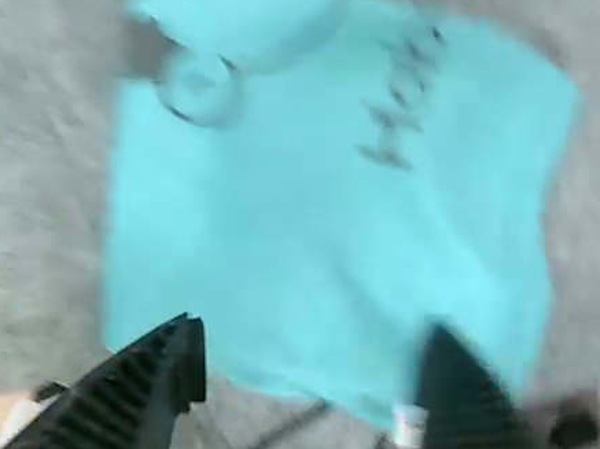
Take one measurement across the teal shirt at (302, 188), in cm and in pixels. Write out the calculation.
True size ≈ 17.6 cm
Endpoints: (115, 136), (544, 256)
Size in the image = √((544 - 115)² + (256 - 136)²) = 445 px
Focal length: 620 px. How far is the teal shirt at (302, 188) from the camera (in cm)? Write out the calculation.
Depth = focal length × true size / size in the image = 620 × 17.6 / 445 = 24.5 cm
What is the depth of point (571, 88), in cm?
24.2
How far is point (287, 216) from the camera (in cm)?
23.9
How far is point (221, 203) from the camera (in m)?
0.236
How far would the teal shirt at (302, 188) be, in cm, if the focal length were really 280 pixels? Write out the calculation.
Depth = focal length × true size / size in the image = 280 × 17.6 / 445 = 11.1 cm
